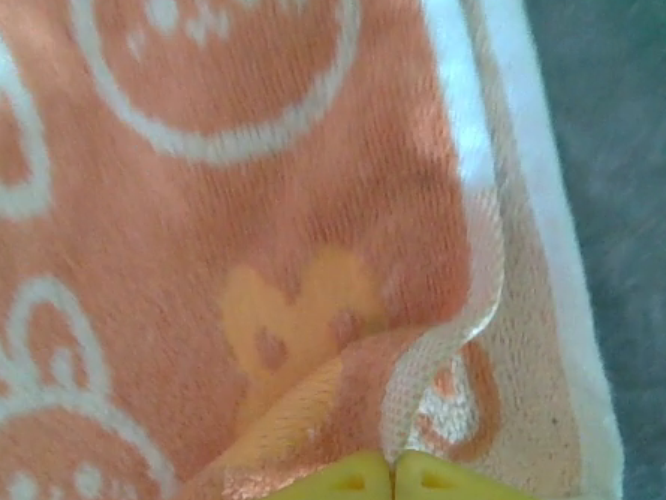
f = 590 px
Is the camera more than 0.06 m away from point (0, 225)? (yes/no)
yes

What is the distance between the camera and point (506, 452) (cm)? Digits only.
9.8

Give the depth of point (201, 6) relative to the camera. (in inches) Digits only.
4.1

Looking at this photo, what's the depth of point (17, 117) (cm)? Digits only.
11.4

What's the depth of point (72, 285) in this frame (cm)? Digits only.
11.5

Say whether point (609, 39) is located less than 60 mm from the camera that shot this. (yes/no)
no

